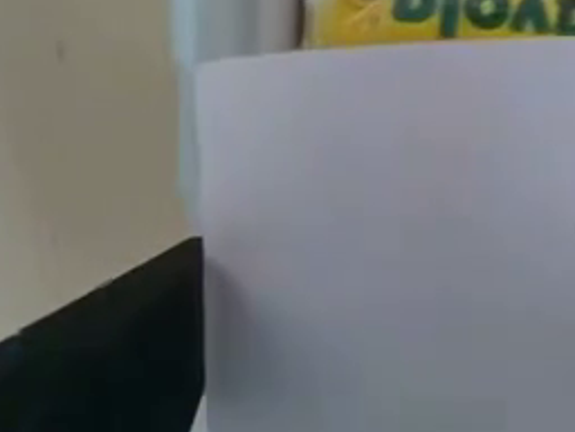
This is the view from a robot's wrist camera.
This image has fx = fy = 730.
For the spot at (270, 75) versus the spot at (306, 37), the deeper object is the spot at (306, 37).
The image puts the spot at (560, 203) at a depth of 3.4 in.
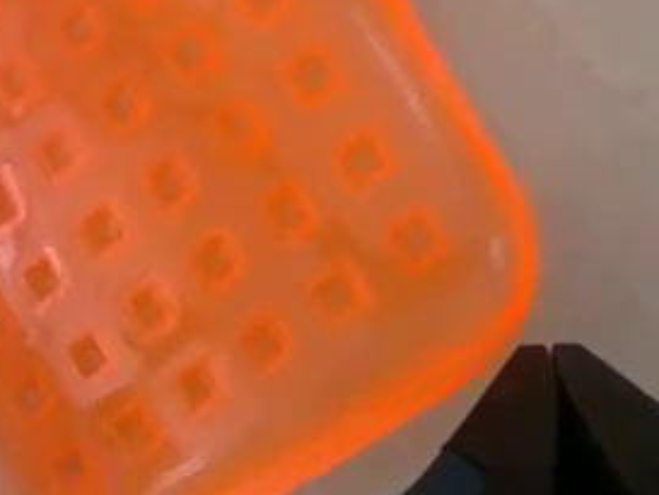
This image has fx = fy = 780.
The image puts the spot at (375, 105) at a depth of 5.7 in.
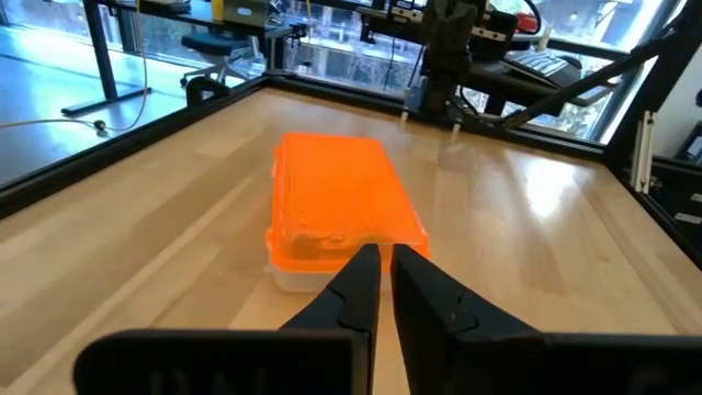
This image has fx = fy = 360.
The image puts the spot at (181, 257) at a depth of 12.2 in.
